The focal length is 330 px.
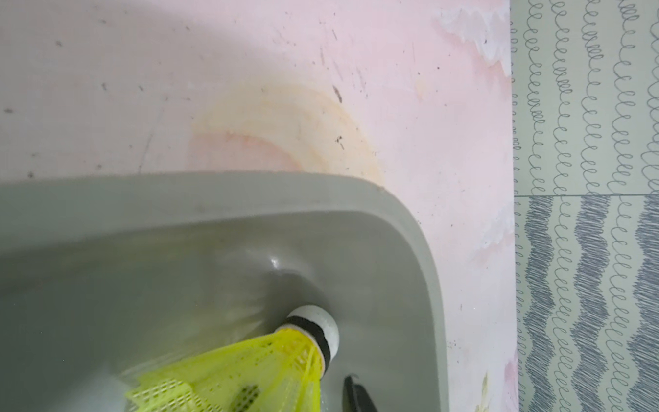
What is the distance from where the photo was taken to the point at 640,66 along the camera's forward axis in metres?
0.391

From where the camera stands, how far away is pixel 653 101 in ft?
1.275

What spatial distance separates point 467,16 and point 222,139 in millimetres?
271

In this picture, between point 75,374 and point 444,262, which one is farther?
point 444,262

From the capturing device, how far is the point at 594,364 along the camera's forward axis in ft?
1.512

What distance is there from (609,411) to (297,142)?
0.563 meters

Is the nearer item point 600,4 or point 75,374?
point 75,374

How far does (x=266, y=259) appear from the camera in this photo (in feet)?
0.431

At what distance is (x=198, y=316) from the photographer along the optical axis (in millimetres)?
113

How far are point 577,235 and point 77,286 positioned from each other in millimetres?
531

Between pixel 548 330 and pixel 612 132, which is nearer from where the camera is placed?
pixel 612 132

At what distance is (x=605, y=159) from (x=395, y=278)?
0.430 metres

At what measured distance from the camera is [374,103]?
20.1cm

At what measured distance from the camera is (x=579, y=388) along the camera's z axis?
0.476m

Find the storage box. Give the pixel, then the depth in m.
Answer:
(143, 219), 0.048 m

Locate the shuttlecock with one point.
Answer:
[260,392]

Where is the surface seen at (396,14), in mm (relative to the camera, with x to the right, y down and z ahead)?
(41, -113, 218)

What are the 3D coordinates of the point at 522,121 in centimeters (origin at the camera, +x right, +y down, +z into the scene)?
(25.5, -10.4, 47.2)

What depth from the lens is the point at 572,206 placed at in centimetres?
44.9
